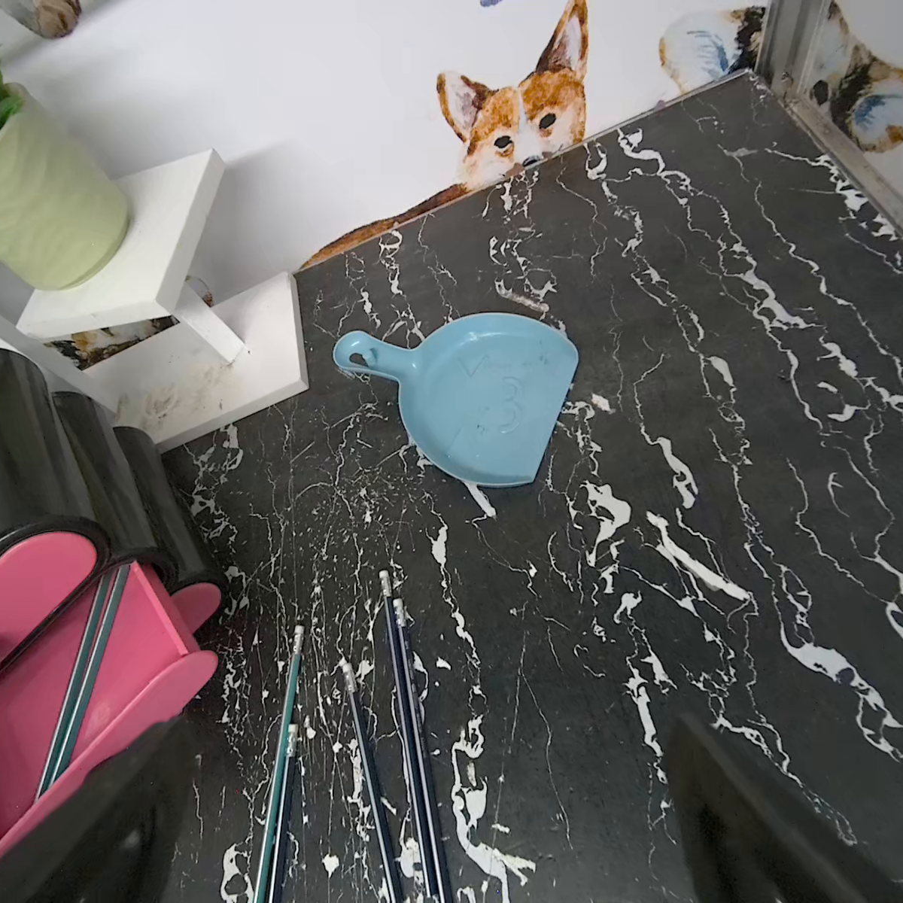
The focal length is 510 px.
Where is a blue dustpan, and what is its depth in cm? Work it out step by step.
Position in the image: (484, 381)
Edge pixels: (339, 339), (555, 421)
Size in the image = sqrt((555 - 339)^2 + (421 - 339)^2) = 231 px
Physical size: about 20.2 cm
Depth = focal length * physical size / size in the image = 510 * 20.2 / 231 = 44.6 cm
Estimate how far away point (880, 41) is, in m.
0.406
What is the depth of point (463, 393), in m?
0.430
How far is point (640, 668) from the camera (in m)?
0.312
